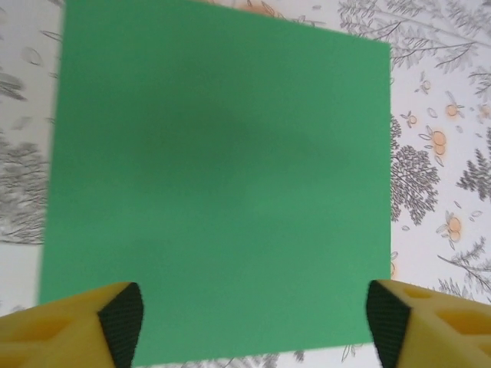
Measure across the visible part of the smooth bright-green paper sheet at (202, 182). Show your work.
Physical size: about 18.9 cm
Endpoints: (50, 181), (389, 185)
Apparent size = sqrt((389 - 50)^2 + (185 - 181)^2) = 339 px
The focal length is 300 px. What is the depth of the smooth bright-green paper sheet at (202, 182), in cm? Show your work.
Distance = focal length * physical size / apparent size = 300 * 18.9 / 339 = 16.7 cm
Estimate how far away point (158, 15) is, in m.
0.156
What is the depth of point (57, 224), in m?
0.137
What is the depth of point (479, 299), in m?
0.204
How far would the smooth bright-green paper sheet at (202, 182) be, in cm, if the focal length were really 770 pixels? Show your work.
Distance = focal length * physical size / apparent size = 770 * 18.9 / 339 = 42.9 cm
